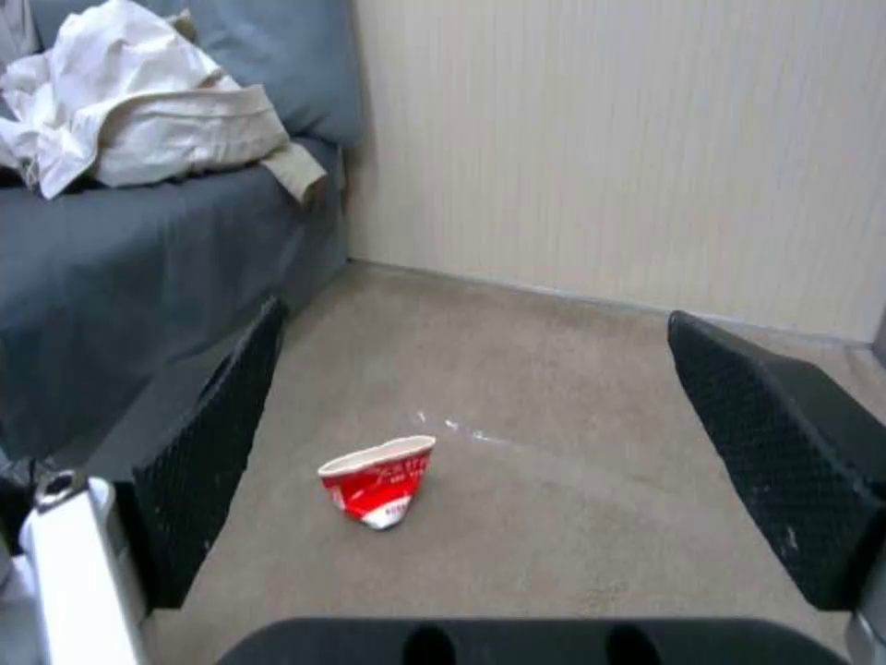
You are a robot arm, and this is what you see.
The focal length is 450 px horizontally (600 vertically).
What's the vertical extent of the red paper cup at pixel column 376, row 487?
3.2 inches.
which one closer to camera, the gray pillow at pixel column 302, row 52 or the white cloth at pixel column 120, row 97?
The white cloth.
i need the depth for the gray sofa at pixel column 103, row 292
24.2 inches.
